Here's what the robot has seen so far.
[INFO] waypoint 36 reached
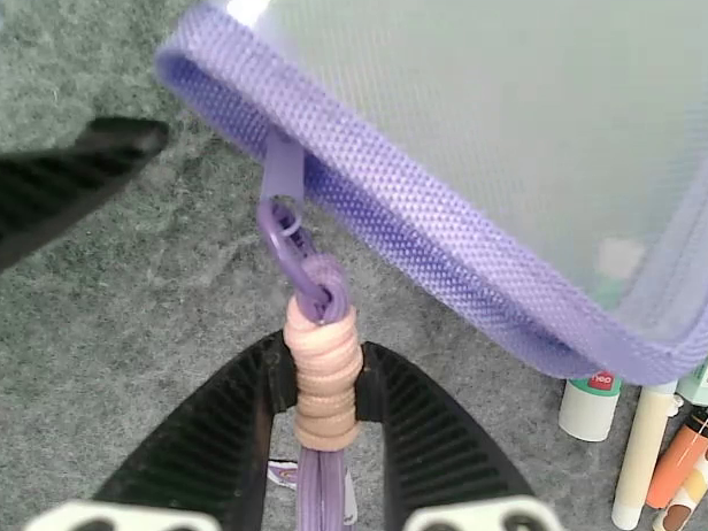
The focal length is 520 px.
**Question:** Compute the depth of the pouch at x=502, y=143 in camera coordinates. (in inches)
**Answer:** 7.5 in

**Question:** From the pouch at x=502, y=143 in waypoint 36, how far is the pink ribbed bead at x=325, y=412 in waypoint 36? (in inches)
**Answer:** 5.0 in

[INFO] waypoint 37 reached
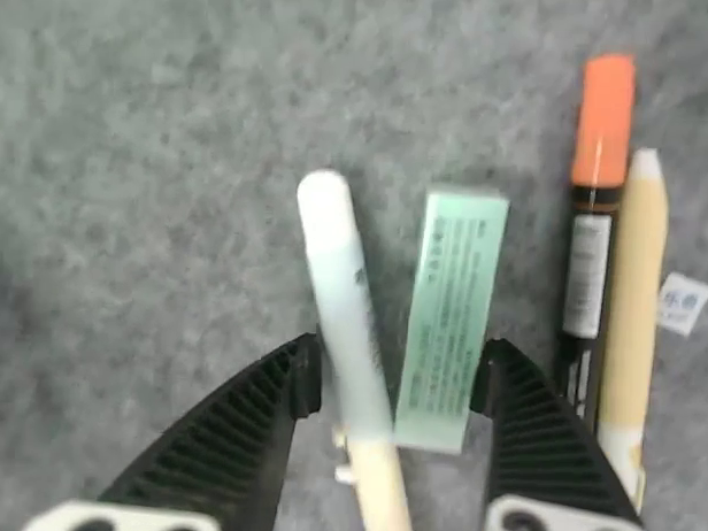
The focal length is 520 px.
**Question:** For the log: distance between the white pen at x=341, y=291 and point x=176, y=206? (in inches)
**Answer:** 1.6 in

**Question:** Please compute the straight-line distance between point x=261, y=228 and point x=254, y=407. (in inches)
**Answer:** 1.6 in

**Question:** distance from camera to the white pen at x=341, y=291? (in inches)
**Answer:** 4.4 in

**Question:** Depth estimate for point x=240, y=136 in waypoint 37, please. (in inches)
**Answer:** 4.4 in

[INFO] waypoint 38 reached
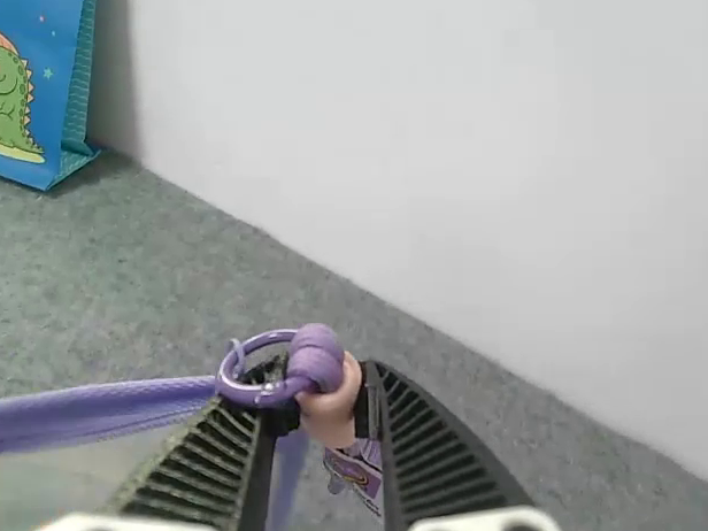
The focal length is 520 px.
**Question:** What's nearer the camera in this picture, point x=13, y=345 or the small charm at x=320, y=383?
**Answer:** the small charm at x=320, y=383

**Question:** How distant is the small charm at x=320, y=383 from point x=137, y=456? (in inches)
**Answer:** 10.8 in

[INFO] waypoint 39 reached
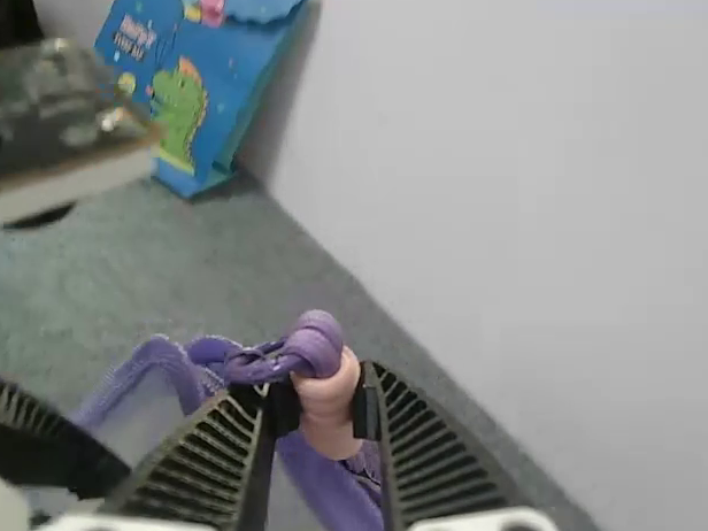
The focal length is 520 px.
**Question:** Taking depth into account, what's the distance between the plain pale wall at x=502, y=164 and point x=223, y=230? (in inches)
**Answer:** 11.9 in

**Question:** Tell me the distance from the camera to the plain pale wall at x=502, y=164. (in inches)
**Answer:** 18.0 in

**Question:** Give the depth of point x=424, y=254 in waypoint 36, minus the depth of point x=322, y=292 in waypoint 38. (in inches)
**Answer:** -15.0 in

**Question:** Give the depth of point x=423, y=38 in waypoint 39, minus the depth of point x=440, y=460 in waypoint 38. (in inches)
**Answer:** 15.3 in

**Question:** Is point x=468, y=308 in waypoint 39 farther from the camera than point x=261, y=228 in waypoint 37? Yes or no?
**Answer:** yes

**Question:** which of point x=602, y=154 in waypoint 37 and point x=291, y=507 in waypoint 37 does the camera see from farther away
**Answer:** point x=291, y=507 in waypoint 37

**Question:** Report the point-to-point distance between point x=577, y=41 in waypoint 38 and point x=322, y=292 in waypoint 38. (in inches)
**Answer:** 11.5 in

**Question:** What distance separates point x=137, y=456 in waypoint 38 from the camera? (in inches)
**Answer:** 13.3 in

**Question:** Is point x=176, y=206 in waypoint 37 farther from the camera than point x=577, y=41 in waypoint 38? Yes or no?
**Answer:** no

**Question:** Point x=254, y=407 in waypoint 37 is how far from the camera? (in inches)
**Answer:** 4.0 in

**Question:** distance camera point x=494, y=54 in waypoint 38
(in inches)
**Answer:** 14.8 in

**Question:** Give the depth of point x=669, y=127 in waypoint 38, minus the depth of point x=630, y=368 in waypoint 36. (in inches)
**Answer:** 9.1 in

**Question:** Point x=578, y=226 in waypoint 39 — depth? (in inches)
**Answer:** 16.9 in

